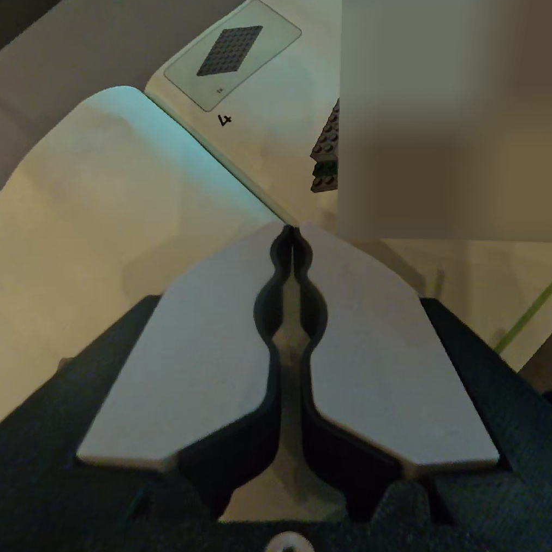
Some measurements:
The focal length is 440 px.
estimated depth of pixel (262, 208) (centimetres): 16.1
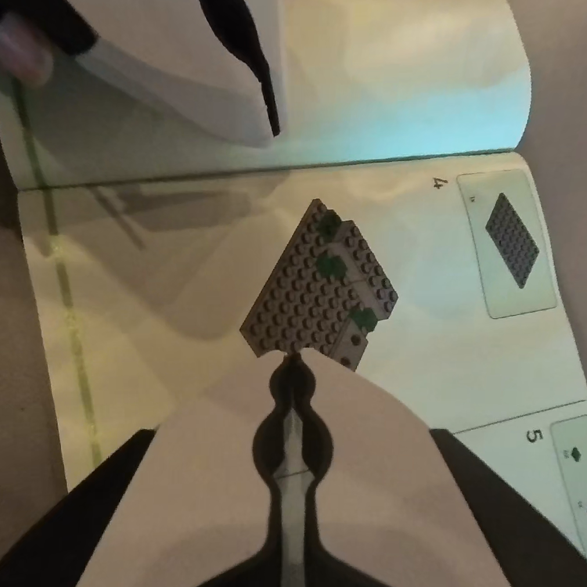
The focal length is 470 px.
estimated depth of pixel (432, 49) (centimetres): 18.0
